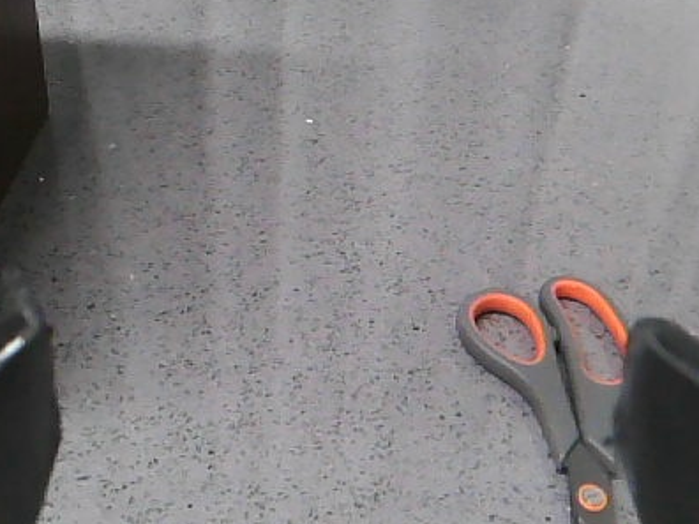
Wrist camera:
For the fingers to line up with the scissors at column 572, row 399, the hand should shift 9.3 cm right.
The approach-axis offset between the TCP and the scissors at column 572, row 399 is 19.8 cm.
